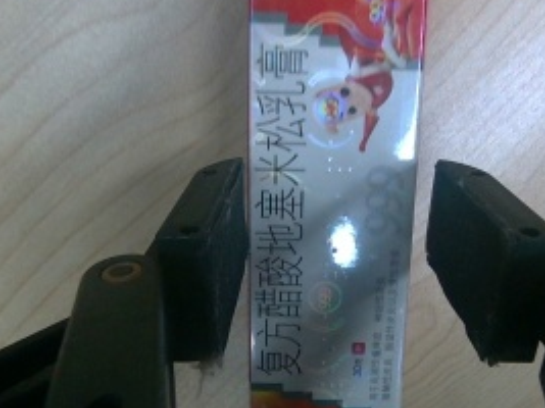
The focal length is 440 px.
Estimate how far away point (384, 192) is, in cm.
8.8
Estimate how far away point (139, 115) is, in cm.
12.5
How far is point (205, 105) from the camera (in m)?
0.124
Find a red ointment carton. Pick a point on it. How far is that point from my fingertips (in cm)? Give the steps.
Where the fingertips would meet: pixel (335, 211), depth ≈ 11.4 cm
Red ointment carton: pixel (335, 172), depth ≈ 8.8 cm
Forward = object depth − fingertip depth = 8.8 − 11.4 = -2.6 cm
Right of the fingertips ≈ -0.2 cm
Down from the fingertips ≈ -0.9 cm
Straight-line distance = √(forward² + right² + down²) = √((-2.6)² + (-0.2)² + (-0.9)²) = 2.8 cm
